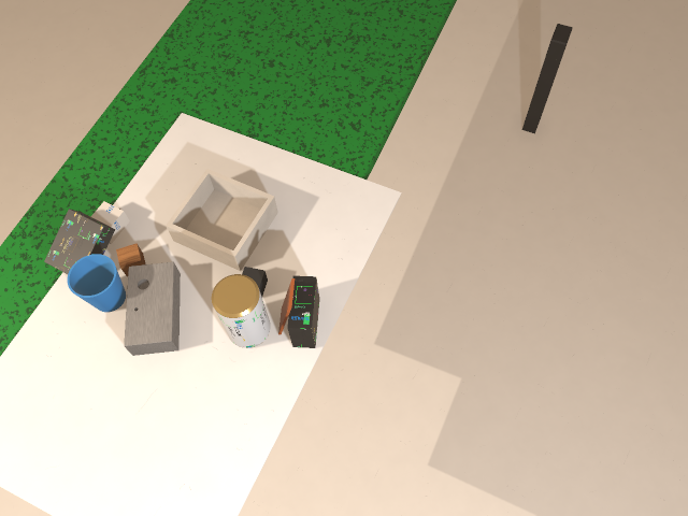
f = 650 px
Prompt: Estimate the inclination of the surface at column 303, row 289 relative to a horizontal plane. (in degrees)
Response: 0

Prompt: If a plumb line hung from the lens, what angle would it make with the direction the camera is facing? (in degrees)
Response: 28

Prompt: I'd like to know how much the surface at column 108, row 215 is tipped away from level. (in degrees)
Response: 0

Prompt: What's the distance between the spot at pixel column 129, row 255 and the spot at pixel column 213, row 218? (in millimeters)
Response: 148

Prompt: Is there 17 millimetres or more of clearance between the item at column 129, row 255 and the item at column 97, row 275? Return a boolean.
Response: false

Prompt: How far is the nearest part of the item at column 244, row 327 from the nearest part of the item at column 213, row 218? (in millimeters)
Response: 68

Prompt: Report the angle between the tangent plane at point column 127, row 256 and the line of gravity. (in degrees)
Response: 90

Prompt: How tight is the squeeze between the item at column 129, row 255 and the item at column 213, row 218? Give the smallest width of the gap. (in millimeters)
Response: 52

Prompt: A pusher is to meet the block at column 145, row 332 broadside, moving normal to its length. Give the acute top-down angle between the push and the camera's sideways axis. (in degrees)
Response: 3

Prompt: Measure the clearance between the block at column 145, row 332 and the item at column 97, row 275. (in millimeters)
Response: 10

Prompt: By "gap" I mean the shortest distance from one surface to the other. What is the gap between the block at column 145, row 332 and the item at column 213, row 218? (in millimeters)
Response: 46

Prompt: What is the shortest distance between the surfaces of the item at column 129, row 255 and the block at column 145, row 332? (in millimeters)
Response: 8

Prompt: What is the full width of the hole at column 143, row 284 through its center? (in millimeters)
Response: 18

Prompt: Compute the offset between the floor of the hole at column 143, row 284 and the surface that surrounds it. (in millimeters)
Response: 11

